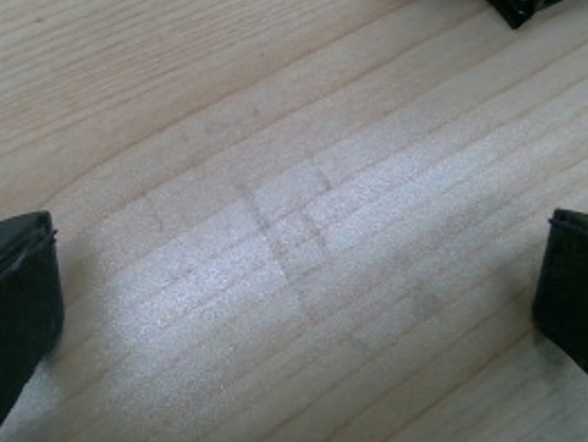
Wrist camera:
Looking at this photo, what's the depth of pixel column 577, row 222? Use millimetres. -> 82 mm
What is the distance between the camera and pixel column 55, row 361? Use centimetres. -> 9.4 cm
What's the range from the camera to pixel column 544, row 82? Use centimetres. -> 12.0 cm
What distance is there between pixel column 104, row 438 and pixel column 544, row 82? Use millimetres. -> 124 mm
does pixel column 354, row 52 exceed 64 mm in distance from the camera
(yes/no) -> yes
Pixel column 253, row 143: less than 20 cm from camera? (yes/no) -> yes
